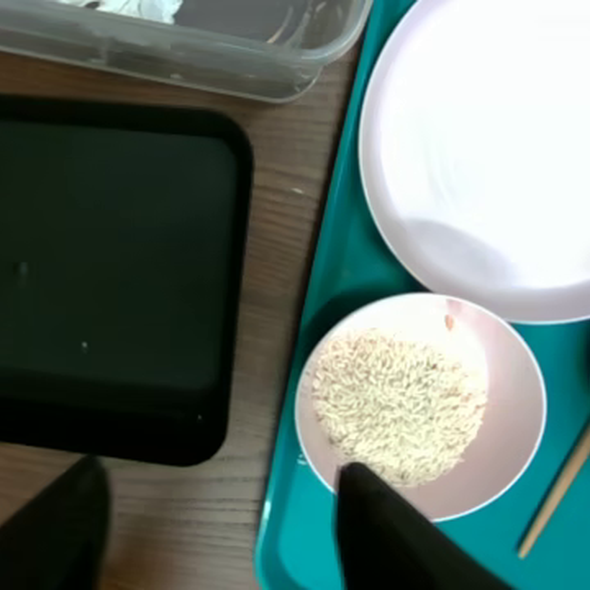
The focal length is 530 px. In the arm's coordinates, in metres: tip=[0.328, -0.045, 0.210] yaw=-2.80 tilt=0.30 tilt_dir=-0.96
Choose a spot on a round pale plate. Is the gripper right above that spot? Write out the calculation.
Round pale plate: pixel (553, 148)
Spot straight below the gripper: (253, 293)
Error right in the picture ~ 0.154 m
Error up in the picture ~ 0.081 m
Picture right, in the arm's axes = (cos(yaw), sin(yaw)) = (cos(-2.80), sin(-2.80)) = (-0.942, -0.335)
Picture up, in the arm's axes = (-sin(yaw), cos(yaw)) = (0.335, -0.942)
Move = error right * picture right + error up * picture up = 0.154 * (-0.942, -0.335) + 0.081 * (0.335, -0.942) = (-0.118, -0.128) m
Target = tip + move = (0.328, -0.045) + (-0.118, -0.128) = (0.210, -0.173) m
Distance to move = sqrt((-0.118)**2 + (-0.128)**2) = 0.174 m
Lined up (within 0.02 m)? 0.174 >= 0.02, so no
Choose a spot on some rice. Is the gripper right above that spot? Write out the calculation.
Rice: pixel (395, 387)
Spot straight below the gripper: (253, 293)
Error right in the picture ~ 0.079 m
Error up in the picture ~ -0.048 m
Picture right, in the arm's axes = (cos(yaw), sin(yaw)) = (cos(-2.80), sin(-2.80)) = (-0.942, -0.335)
Picture up, in the arm's axes = (-sin(yaw), cos(yaw)) = (0.335, -0.942)
Move = error right * picture right + error up * picture up = 0.079 * (-0.942, -0.335) + (-0.048) * (0.335, -0.942) = (-0.090, 0.019) m
Target = tip + move = (0.328, -0.045) + (-0.090, 0.019) = (0.238, -0.026) m
Distance to move = sqrt((-0.090)**2 + 0.019**2) = 0.092 m
Lined up (within 0.02 m)? 0.092 >= 0.02, so no
